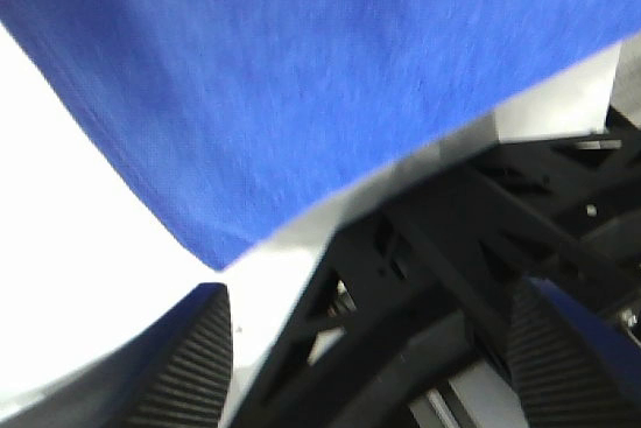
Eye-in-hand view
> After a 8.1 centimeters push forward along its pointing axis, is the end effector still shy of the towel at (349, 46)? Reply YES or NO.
NO
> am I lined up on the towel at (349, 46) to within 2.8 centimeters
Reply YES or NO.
NO
